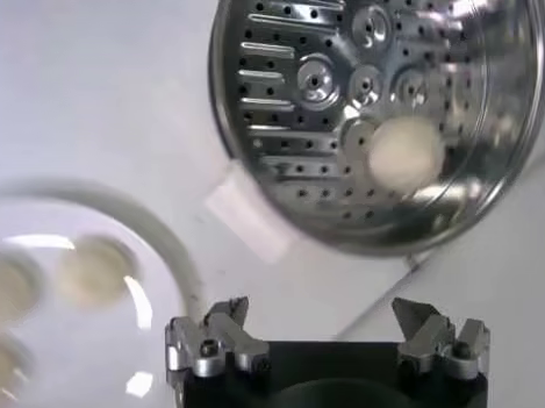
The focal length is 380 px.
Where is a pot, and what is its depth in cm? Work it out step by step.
Pixel: (278, 69)
Opposite edges: (219, 128), (538, 128)
Apparent size = 538 - 219 = 319 px
Physical size ≈ 28.5 cm
Distance from the camera = focal length × physical size / apparent size = 380 × 28.5 / 319 = 33.9 cm
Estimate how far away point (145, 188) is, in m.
0.462
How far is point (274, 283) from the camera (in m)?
0.533
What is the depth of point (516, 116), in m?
0.356
